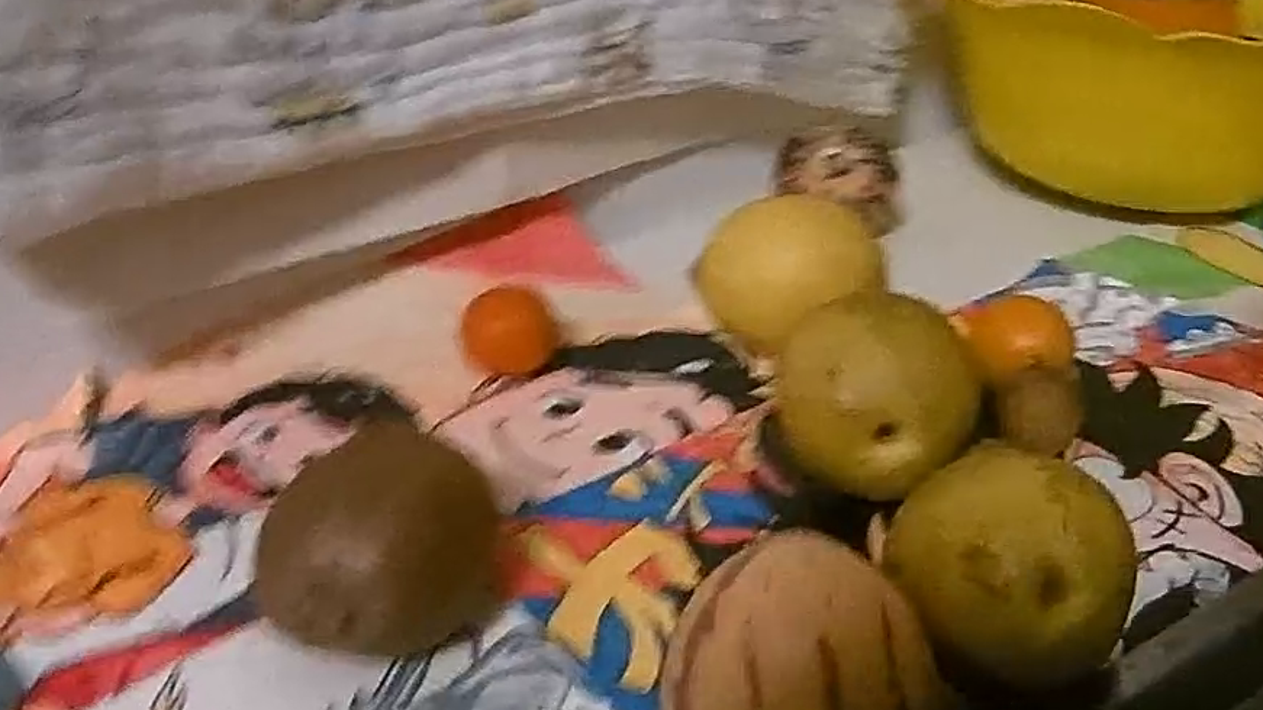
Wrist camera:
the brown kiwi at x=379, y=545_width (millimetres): 55
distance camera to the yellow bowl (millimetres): 396
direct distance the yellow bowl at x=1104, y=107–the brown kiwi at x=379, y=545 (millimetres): 347
